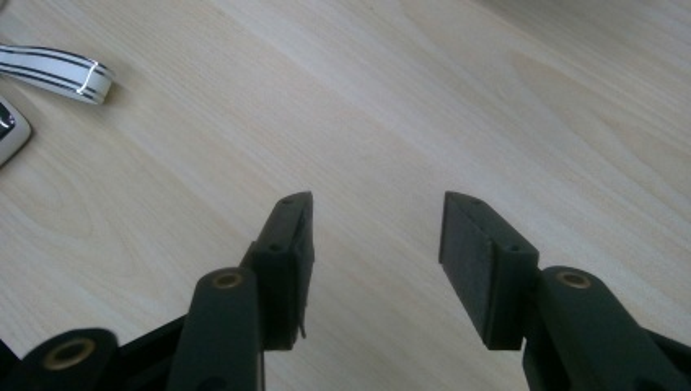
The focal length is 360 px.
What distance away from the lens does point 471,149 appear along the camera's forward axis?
0.163 metres

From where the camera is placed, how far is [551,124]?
0.161 meters

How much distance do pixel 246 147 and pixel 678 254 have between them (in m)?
0.196

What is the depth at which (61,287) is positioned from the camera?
0.169 metres

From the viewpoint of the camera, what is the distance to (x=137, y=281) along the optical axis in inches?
6.55

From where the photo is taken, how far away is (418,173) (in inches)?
6.43

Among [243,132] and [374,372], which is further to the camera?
[243,132]

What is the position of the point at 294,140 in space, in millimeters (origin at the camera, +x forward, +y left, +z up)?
(171, 24, 26)

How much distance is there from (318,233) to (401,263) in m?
0.040

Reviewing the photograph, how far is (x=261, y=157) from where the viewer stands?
0.171 meters

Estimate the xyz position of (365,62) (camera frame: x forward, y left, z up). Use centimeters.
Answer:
(17.4, -1.0, 6.5)

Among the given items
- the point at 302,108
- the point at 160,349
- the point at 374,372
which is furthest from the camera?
the point at 302,108

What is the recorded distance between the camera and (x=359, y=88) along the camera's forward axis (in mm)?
172

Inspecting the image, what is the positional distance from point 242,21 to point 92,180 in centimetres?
11.0

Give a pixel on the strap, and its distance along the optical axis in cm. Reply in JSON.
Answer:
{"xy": [56, 72], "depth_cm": 16.3}

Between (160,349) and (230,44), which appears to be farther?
(230,44)

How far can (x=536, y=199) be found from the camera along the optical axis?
15.7 cm
